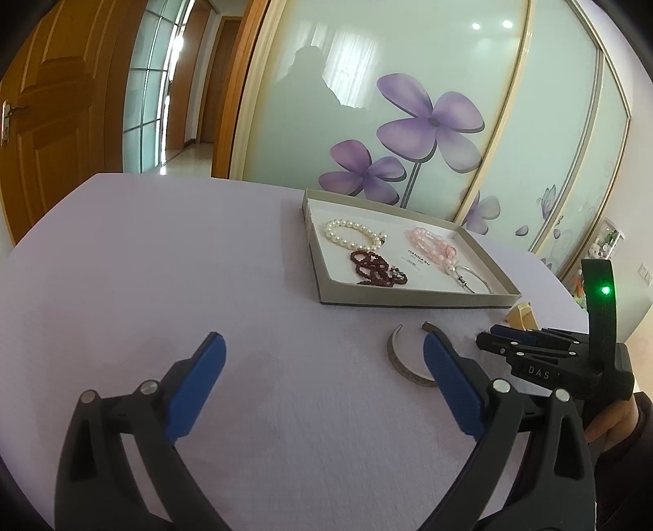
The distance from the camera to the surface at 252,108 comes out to 0.55 m.
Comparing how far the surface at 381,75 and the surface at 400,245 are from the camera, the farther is the surface at 381,75.
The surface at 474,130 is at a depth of 0.66 m.
